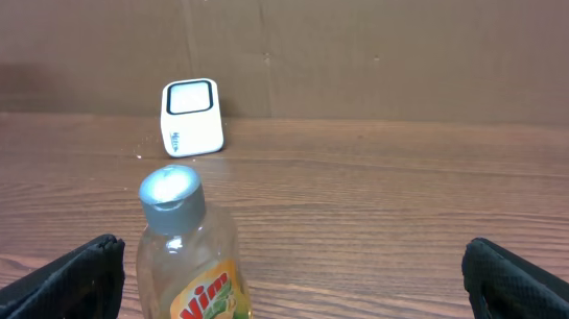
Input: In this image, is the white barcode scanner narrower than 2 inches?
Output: No
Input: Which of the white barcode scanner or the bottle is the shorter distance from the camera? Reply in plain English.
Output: Of the white barcode scanner and the bottle, the camera is closer to the bottle.
